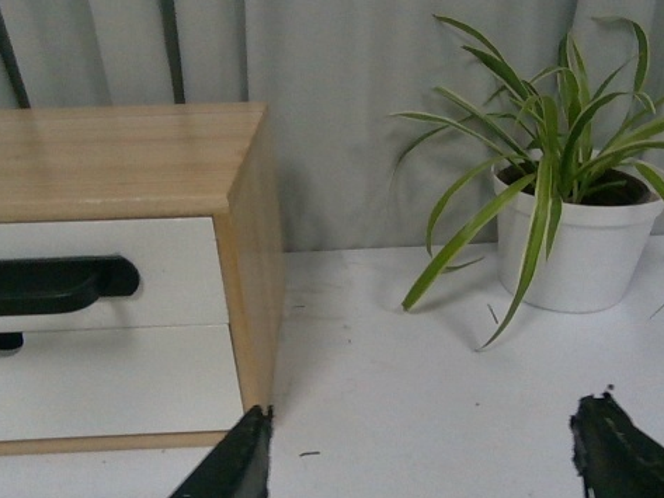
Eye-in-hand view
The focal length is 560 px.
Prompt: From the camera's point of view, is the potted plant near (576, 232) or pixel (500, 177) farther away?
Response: Pixel (500, 177)

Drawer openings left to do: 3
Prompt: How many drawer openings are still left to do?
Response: There are 3 drawer openings left to do.

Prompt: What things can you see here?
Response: I can see a wooden cabinet with white drawer fronts and black handles, a plant in a white pot, a grey curtain, a white surface and the dark tips of a gripper.

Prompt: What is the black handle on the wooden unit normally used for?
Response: Pulling a drawer open

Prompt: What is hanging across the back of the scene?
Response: A grey curtain

